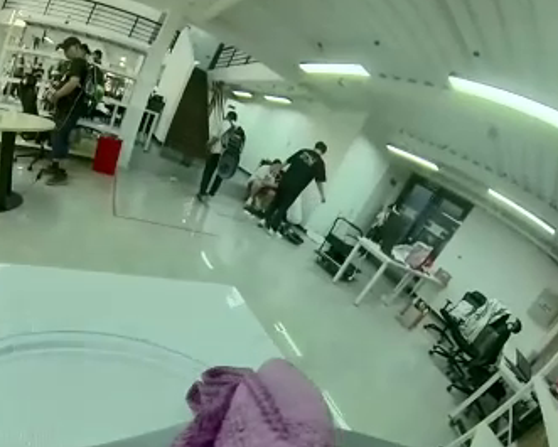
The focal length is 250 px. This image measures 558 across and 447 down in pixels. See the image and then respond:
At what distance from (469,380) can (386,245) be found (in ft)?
7.452

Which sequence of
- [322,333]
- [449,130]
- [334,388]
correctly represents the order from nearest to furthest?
[334,388] → [322,333] → [449,130]

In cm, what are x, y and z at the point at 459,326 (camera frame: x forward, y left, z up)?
(306.6, -262.8, -130.6)

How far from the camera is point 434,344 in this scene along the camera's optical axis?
11.608ft

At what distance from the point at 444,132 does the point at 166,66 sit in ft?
19.066

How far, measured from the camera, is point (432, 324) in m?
4.110

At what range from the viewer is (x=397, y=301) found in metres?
4.520

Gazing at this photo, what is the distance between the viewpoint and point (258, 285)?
2550 mm

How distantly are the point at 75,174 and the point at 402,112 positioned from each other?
5.090 m

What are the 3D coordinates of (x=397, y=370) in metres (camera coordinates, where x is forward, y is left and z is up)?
(2.332, -1.329, -1.507)

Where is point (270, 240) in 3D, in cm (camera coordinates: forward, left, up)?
(400.8, 12.9, -25.9)

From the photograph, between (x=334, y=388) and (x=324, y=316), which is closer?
(x=334, y=388)

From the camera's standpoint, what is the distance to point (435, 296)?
16.324 ft

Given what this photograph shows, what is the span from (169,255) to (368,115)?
4582 mm

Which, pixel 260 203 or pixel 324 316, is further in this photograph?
pixel 260 203

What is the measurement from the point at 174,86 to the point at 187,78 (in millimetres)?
370

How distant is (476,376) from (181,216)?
14.536 feet

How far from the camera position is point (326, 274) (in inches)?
151.89

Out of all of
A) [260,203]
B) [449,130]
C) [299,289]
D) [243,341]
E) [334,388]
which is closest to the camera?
[243,341]

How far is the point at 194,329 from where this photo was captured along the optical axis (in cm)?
20.5

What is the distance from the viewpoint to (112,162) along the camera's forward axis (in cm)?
333.8

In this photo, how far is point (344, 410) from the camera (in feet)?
4.911

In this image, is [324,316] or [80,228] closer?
[80,228]
